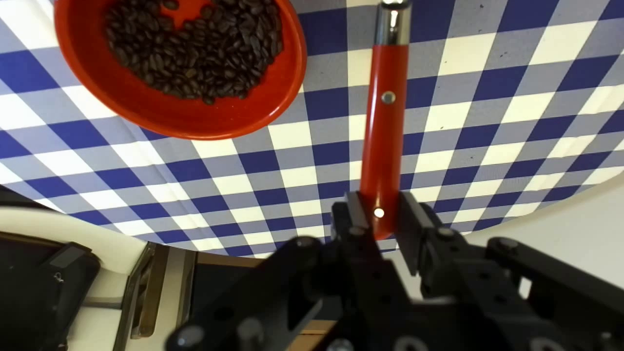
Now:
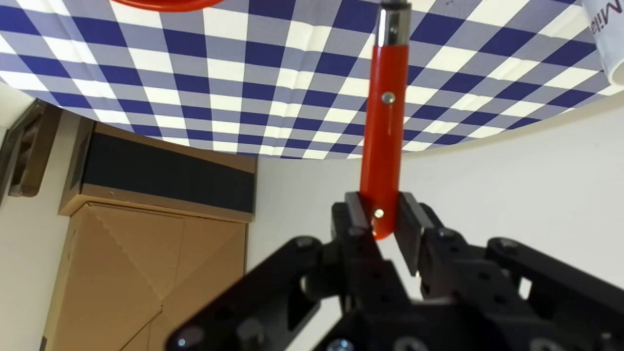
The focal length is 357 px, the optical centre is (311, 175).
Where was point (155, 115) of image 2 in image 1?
[244, 235]
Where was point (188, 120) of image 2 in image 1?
[274, 232]
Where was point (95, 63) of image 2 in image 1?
[187, 198]
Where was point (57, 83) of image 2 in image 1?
[160, 223]
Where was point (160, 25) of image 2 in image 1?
[235, 151]
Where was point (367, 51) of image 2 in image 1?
[431, 123]
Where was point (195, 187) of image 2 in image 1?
hidden
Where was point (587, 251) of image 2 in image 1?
out of view
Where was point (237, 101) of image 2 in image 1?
[316, 203]
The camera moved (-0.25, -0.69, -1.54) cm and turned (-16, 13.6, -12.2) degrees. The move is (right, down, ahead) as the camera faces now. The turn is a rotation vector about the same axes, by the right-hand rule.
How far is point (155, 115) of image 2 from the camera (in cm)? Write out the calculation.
Match in image 1: (244, 235)
Lens distortion: small
With the camera's turn undone = (244, 235) rotated by (16, -13.6, 12.2) degrees = (149, 109)
Shift in x = 149 − 155 = -6 px, too small to triangulate
Depth ≈ 55.7 cm
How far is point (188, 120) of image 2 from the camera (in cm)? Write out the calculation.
Match in image 1: (274, 232)
Lens distortion: small
With the camera's turn undone = (274, 232) rotated by (16, -13.6, 12.2) degrees = (184, 113)
Shift in y = 113 − 120 = -7 px, too small to triangulate
Depth ≈ 57.2 cm
